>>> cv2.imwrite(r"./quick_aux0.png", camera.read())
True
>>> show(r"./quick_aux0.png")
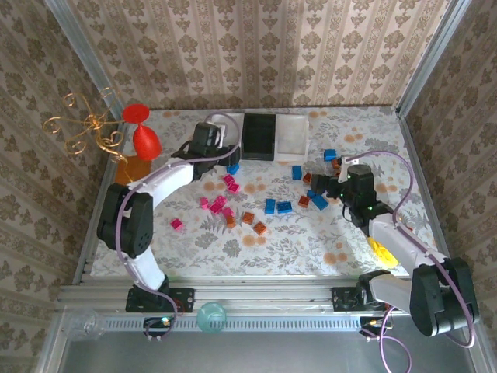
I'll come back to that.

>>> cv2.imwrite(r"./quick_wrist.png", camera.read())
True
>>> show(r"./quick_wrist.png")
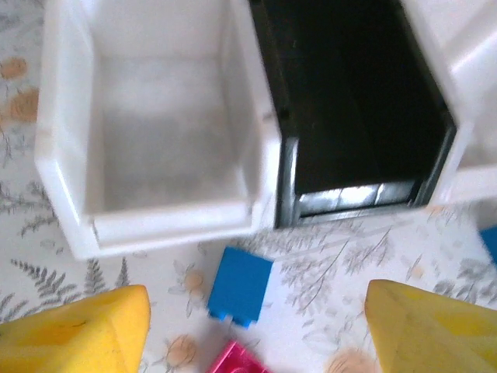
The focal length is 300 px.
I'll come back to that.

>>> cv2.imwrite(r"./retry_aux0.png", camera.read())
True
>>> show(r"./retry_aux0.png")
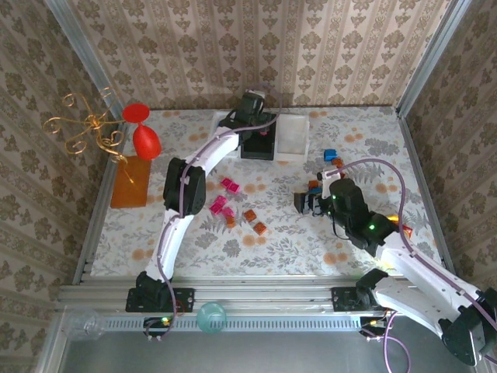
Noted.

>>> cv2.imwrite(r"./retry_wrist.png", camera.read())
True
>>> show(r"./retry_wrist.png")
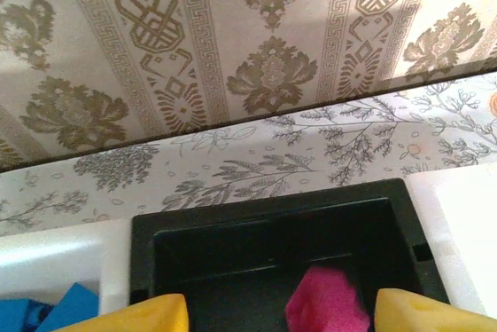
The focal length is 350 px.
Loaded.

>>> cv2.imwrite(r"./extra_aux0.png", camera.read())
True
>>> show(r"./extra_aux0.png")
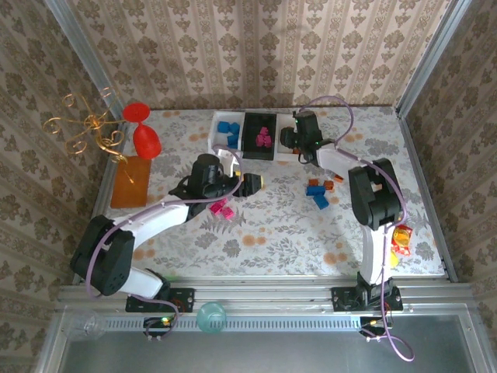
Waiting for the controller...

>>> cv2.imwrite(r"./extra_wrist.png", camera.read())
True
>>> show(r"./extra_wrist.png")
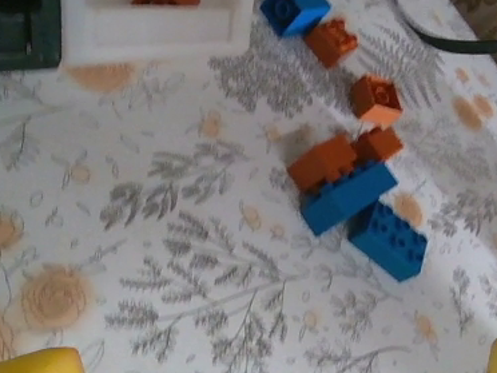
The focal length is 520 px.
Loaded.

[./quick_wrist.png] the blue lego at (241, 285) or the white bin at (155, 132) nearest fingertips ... The blue lego.
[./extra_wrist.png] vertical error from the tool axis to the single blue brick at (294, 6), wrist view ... 0.017m up.
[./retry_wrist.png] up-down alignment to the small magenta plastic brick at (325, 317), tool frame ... 0.054m down.
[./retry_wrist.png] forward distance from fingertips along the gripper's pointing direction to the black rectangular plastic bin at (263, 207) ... 0.059m.
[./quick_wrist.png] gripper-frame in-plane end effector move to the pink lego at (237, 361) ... 0.011m left; 0.114m down.
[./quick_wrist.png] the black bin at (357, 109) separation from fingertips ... 0.233m.
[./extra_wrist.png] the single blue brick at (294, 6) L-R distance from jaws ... 0.011m right.
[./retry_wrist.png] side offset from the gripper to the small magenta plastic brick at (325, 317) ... 0.021m right.
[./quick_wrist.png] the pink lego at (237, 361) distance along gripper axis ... 0.056m.
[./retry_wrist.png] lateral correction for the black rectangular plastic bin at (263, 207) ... 0.007m left.
